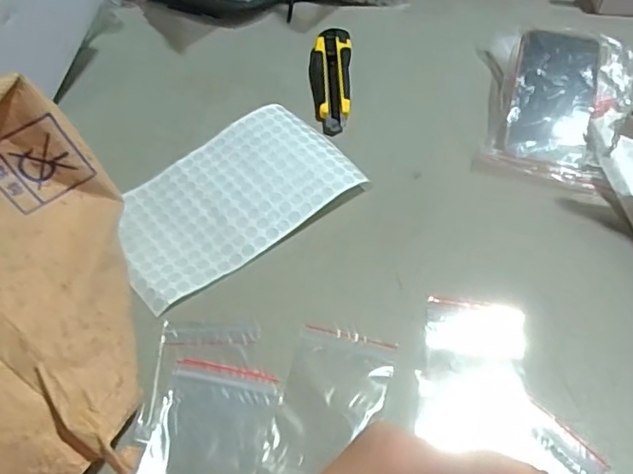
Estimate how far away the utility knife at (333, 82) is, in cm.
59.3
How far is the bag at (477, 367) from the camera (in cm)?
39.6
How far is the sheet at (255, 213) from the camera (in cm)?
49.3
